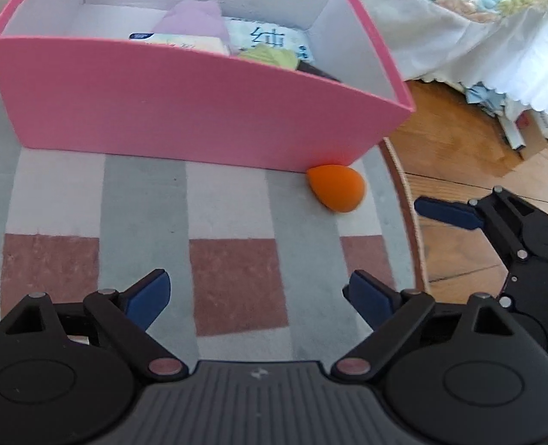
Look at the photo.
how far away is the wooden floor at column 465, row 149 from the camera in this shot About 0.486 m
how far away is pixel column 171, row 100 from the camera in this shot About 0.169 m
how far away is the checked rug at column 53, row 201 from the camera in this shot About 0.182 m
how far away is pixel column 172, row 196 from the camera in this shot About 0.224 m
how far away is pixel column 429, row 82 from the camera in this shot About 0.525 m
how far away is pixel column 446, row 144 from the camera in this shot About 0.454 m
